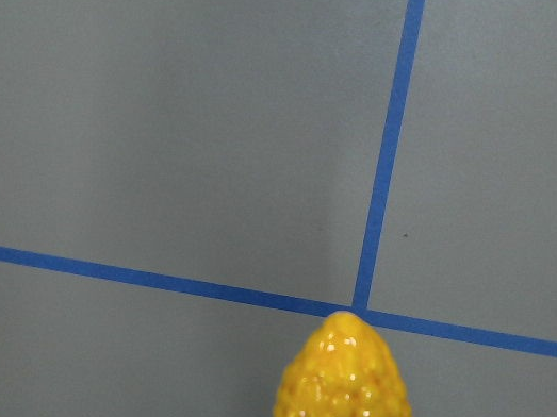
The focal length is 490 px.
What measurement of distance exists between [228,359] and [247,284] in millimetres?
53

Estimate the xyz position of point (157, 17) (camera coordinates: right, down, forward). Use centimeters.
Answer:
(-7.8, -12.3, 32.1)

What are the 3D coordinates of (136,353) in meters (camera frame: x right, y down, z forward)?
(-0.096, 0.099, 0.336)

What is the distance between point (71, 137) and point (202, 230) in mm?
105

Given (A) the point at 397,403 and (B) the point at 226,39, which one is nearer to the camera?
(A) the point at 397,403

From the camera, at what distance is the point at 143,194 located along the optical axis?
0.329 m

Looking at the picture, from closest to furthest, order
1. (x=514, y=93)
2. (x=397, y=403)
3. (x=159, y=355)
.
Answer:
(x=397, y=403) < (x=514, y=93) < (x=159, y=355)

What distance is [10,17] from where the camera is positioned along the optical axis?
1.071 feet

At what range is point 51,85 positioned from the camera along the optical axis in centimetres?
32.8

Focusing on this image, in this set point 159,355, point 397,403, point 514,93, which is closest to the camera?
point 397,403

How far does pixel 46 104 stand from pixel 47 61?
28 mm

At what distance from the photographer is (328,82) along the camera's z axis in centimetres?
31.5

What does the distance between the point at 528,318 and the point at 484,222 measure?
0.070 metres

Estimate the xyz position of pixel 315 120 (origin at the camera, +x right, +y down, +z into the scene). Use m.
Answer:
(0.024, -0.057, 0.318)

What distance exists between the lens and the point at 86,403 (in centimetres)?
34.0

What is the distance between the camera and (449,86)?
1.016ft

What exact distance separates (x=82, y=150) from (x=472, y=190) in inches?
10.07

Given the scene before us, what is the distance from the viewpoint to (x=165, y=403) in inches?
13.25

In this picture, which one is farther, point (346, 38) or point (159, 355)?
point (159, 355)

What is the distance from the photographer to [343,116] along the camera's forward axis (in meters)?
0.316

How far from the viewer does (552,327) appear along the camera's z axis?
1.031ft

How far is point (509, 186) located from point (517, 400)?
143 mm

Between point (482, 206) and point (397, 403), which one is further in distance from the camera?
point (482, 206)
